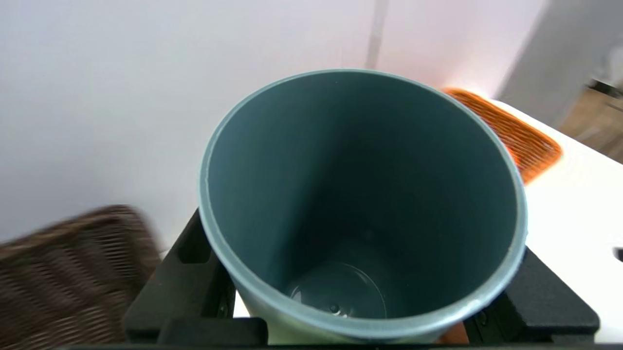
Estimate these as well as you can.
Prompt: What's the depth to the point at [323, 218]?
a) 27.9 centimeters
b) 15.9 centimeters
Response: b

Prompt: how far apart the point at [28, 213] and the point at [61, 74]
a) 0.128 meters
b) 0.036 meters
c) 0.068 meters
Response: a

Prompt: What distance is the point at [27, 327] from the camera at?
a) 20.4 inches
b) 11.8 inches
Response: b

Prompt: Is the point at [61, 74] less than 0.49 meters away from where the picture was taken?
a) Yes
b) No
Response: a

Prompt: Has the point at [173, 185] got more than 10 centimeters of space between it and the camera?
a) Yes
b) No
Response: a

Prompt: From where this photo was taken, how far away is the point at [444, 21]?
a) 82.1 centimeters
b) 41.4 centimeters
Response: b

